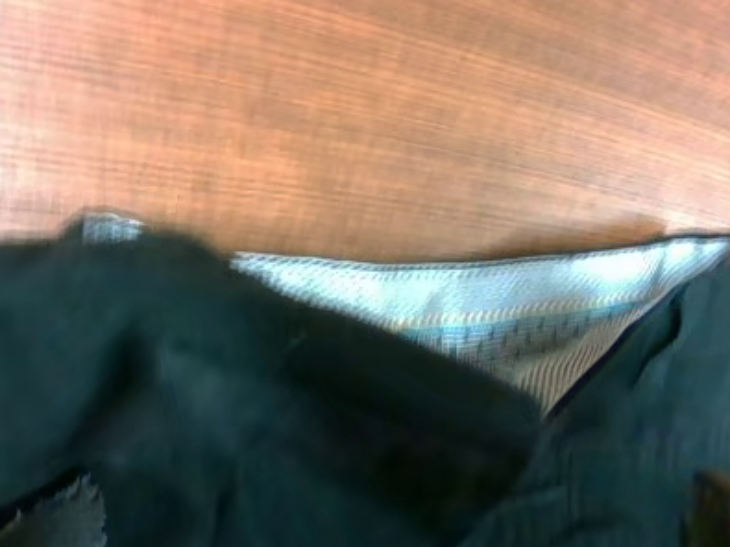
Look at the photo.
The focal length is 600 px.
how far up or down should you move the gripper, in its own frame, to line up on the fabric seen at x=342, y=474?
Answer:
down 6.5 cm
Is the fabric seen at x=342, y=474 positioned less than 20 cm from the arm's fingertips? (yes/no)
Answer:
yes
